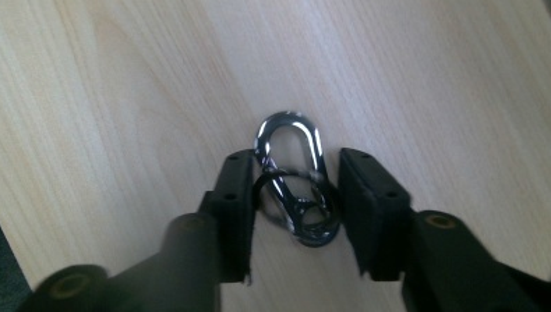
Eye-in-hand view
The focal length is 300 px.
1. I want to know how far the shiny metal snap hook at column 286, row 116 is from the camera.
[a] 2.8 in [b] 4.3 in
[b] 4.3 in
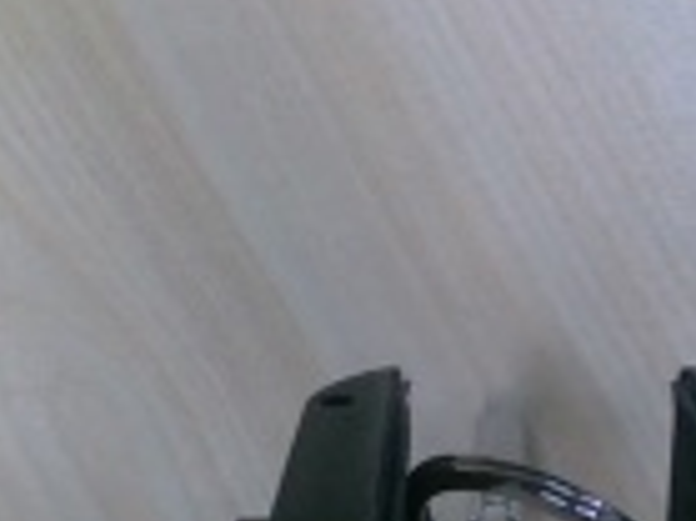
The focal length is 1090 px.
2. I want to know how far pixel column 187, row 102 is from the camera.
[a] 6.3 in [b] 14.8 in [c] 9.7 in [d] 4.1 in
[a] 6.3 in
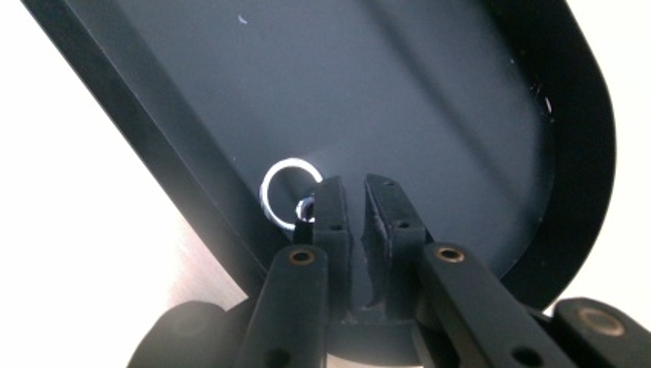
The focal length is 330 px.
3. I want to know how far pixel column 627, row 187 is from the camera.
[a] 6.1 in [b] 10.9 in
[a] 6.1 in
